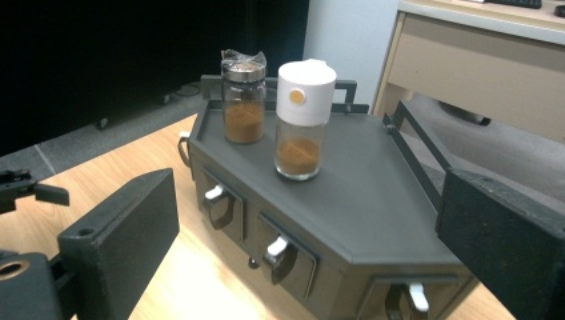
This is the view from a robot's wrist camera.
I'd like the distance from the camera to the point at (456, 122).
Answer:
The camera is 203.8cm from the point at (456, 122).
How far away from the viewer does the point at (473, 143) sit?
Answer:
That's 184.4cm.
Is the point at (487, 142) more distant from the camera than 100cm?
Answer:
yes
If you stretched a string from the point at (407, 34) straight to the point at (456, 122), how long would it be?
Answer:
That's roughly 89.9cm.
